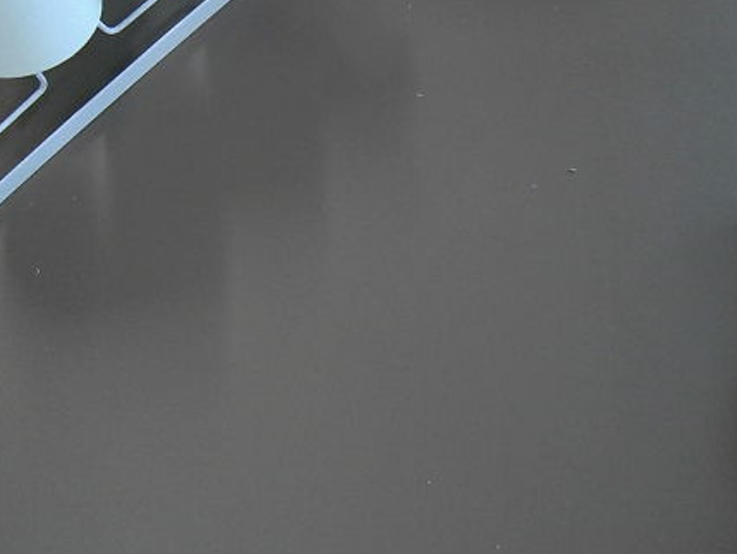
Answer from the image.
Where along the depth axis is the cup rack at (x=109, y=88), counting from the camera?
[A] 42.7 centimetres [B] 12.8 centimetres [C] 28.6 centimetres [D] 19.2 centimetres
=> A
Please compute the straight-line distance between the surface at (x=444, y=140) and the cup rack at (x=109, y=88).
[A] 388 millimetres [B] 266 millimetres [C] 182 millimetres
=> C
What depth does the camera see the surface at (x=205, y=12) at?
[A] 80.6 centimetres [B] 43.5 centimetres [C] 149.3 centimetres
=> B
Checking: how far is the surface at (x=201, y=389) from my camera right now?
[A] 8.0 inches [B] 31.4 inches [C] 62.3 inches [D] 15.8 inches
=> D
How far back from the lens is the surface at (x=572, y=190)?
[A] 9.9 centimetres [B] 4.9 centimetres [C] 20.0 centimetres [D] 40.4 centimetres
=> D
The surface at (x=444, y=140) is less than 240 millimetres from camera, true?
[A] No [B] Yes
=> A
